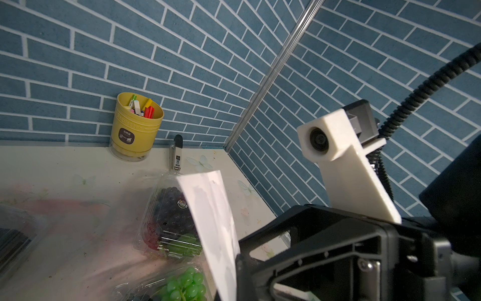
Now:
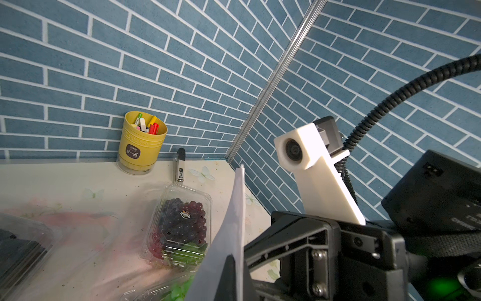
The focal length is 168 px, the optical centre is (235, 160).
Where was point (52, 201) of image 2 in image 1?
[38, 187]
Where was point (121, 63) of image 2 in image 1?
[112, 36]
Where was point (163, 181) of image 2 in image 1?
[159, 169]
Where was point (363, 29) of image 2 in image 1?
[375, 12]
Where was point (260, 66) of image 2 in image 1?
[263, 49]
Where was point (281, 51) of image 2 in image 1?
[287, 34]
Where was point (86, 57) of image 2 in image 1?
[72, 27]
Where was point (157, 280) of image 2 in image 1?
[153, 272]
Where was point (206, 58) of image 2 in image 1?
[206, 36]
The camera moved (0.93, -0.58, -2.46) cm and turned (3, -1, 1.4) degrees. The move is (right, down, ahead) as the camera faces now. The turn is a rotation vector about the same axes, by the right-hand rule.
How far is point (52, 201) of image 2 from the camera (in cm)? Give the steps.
In image 1: (38, 187)
Lens distortion: small
With the camera's turn undone = (38, 187) rotated by (-3, 1, -1.4) degrees = (44, 200)
Parallax in x = 44 - 52 = -8 px, too small to triangulate
Depth by eye ~ 36.8 cm
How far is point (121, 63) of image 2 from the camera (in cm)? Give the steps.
In image 1: (112, 36)
Lens distortion: small, but non-square pixels can throw off triangulation
Depth by eye ~ 41.6 cm
